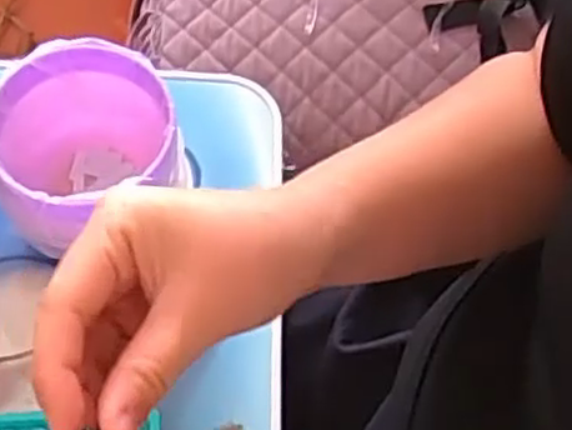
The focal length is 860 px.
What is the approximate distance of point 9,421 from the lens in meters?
0.45

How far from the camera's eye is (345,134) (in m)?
0.69

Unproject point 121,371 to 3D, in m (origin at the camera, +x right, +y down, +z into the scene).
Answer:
(-0.055, 0.052, 0.290)

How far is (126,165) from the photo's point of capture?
566 mm

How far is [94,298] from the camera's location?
29.1 cm

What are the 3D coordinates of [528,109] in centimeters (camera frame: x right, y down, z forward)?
(11.7, -5.2, 41.9)

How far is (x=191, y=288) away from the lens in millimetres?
302

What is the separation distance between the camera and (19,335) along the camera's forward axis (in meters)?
0.51

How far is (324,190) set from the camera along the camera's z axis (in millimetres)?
351

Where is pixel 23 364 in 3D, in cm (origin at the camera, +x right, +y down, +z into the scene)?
(-15.5, 8.7, 50.3)

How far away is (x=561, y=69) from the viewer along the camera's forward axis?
1.167ft

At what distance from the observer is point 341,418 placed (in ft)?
1.70
